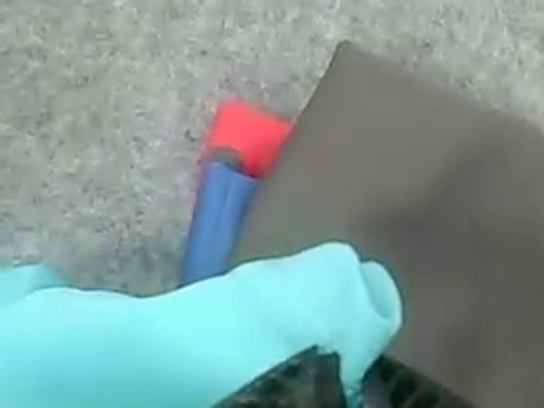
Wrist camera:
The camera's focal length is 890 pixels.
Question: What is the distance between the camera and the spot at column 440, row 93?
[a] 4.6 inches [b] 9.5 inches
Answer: b

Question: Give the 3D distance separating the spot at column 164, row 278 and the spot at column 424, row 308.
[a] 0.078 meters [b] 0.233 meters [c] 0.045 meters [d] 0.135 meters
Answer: a

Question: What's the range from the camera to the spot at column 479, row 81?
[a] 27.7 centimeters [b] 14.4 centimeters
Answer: a

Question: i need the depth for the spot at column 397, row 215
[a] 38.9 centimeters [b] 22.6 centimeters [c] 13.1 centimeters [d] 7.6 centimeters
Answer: b

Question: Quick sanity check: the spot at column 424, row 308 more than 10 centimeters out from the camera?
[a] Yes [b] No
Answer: a

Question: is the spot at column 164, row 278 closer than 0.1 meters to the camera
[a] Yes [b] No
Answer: b

